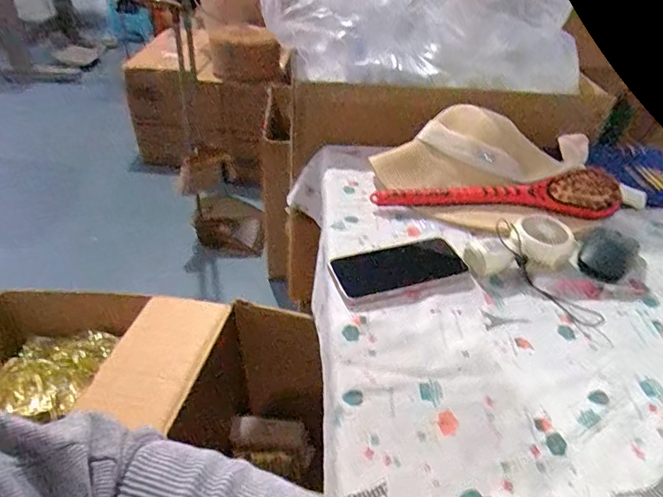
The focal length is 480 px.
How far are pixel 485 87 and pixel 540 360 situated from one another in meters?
0.526

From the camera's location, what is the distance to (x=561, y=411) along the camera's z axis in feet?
1.419

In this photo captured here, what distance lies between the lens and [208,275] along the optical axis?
1.783 m

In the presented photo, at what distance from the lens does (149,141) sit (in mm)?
2444

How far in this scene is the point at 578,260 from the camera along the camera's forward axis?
58.9 centimetres

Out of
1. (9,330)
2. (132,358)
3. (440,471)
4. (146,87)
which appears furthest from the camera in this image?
(146,87)

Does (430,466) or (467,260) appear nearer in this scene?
(430,466)

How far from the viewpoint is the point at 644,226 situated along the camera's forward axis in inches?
26.43

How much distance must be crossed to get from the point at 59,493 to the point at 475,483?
0.290 meters

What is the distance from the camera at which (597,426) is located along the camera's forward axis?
42.3cm

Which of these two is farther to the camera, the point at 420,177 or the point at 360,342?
the point at 420,177

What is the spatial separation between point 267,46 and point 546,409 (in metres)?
2.093

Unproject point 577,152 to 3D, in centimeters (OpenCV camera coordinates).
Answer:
(37.8, -14.7, 73.7)

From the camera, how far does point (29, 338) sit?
1.234 m

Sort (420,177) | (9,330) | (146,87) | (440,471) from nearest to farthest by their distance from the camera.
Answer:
1. (440,471)
2. (420,177)
3. (9,330)
4. (146,87)

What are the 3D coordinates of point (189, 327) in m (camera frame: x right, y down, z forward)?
(-0.263, 0.147, 0.893)

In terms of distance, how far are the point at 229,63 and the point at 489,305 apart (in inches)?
78.31

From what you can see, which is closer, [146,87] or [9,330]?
[9,330]

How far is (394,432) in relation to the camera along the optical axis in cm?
40.5

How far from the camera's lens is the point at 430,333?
0.496m

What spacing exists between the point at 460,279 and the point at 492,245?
61 millimetres

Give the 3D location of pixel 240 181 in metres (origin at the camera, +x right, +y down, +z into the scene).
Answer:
(-0.367, -0.273, 1.940)

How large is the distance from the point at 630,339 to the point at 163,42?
2664mm
